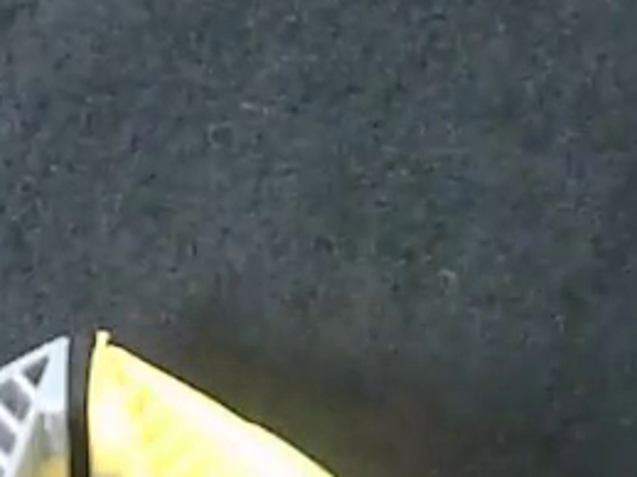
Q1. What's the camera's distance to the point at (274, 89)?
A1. Depth: 14.3 cm.

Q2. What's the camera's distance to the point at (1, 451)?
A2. Depth: 10.6 cm.

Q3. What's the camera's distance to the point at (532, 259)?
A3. Depth: 14.6 cm.

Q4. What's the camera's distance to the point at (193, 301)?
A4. Depth: 14.0 cm.

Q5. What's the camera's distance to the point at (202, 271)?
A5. Depth: 14.0 cm.

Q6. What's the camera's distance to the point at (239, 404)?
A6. Depth: 14.0 cm.

